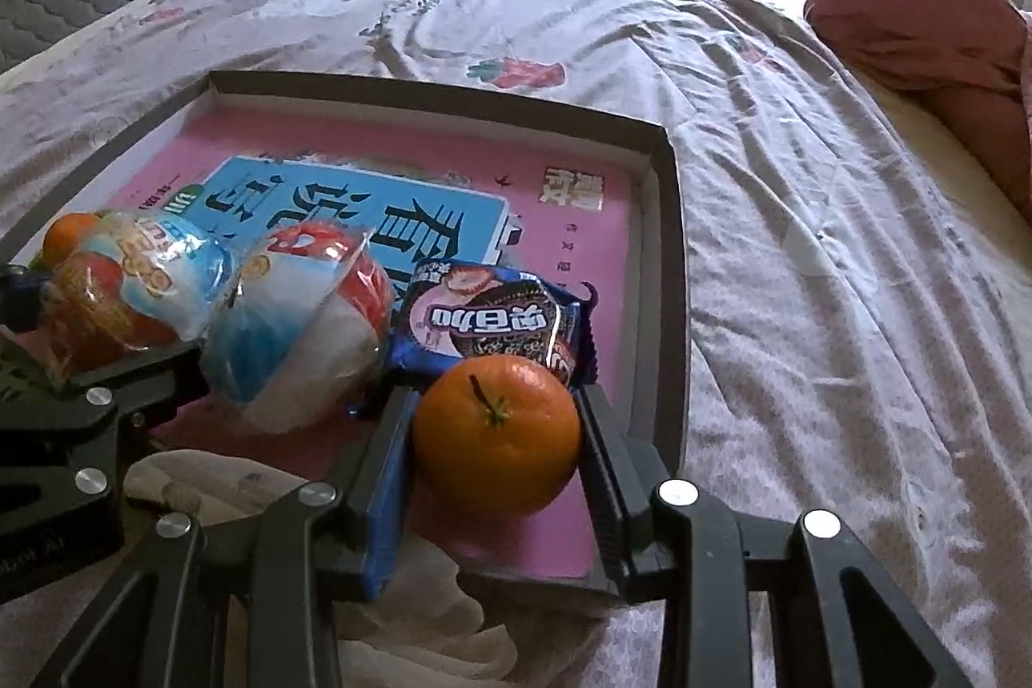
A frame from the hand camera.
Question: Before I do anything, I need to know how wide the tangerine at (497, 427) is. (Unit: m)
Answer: approximately 0.035 m

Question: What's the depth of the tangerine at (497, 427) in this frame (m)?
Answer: approximately 0.094 m

